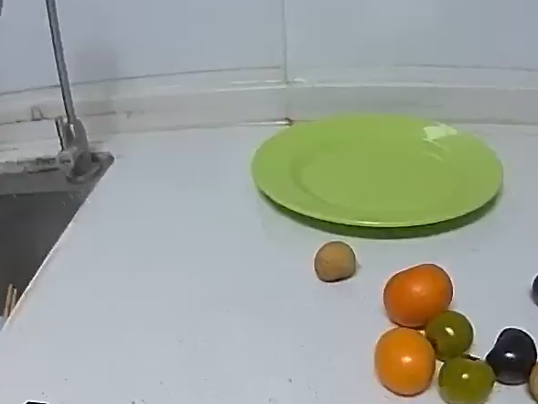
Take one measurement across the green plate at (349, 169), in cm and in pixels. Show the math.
True span ~ 21.7 cm
Edges: (252, 171), (501, 171)
Span in the image = 501 - 252 = 249 px
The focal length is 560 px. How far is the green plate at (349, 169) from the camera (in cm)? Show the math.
Distance from the camera = focal length * true span / span in the image = 560 * 21.7 / 249 = 48.8 cm
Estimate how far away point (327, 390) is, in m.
0.296
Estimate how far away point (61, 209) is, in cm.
55.0
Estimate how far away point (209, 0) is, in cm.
55.8
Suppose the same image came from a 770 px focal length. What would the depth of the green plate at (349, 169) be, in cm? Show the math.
Distance from the camera = focal length * true span / span in the image = 770 * 21.7 / 249 = 67.1 cm
